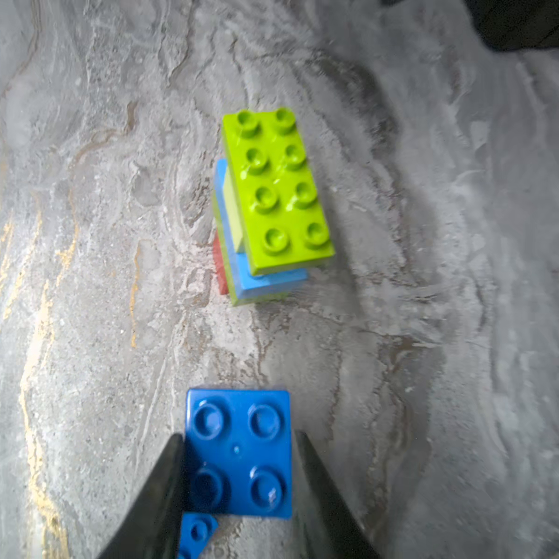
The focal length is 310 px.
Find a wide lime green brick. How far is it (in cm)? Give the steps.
Location: (283, 220)
Edge pixels: (263, 112), (293, 268)
Size in pixels = √((293 − 263)² + (268 − 112)²) = 159 px
Physical size ≈ 6.4 cm
Distance = focal length × physical size ÷ size in pixels = 310 × 6.4 ÷ 159 = 12.5 cm
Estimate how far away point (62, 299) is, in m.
0.198
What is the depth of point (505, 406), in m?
0.231
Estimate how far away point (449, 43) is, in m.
0.329
